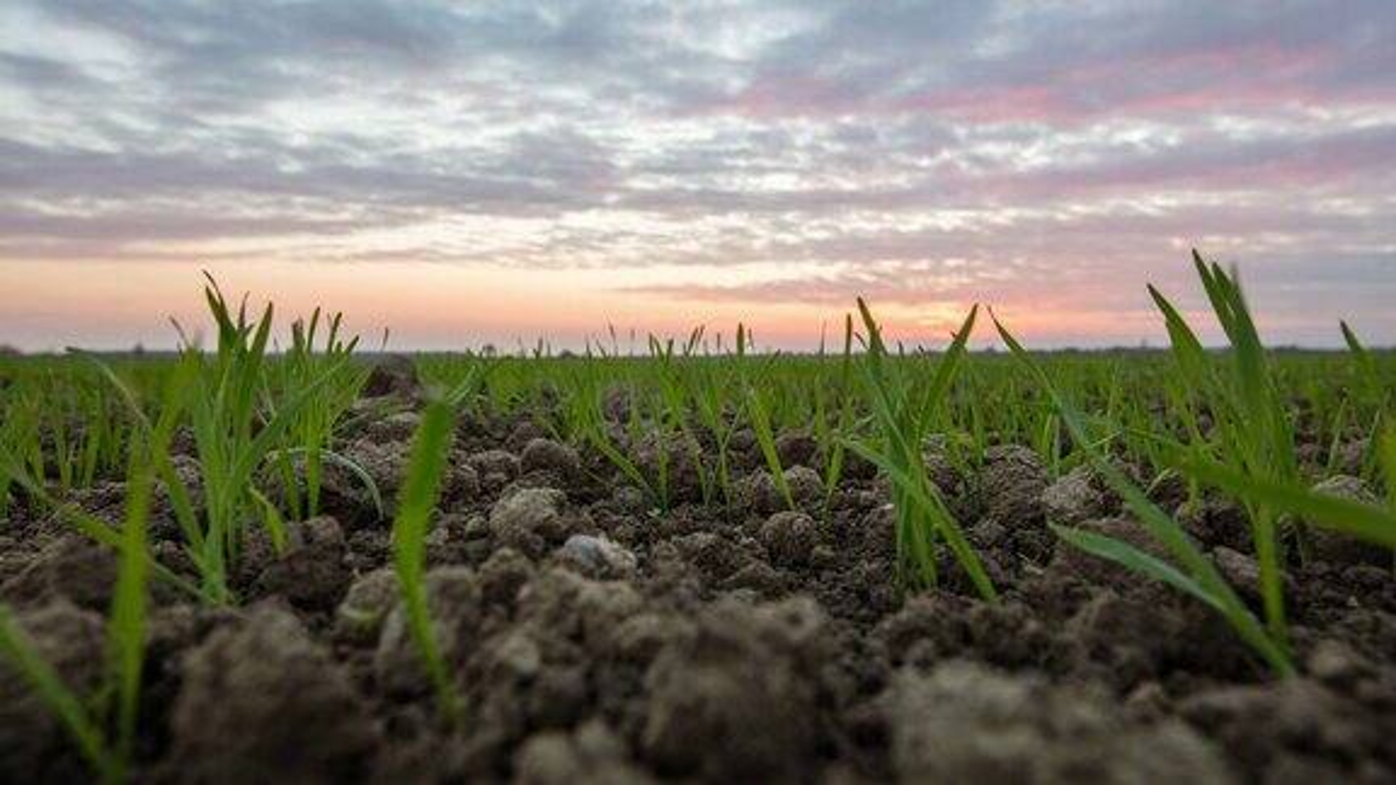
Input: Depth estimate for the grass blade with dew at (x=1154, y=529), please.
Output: 433 mm
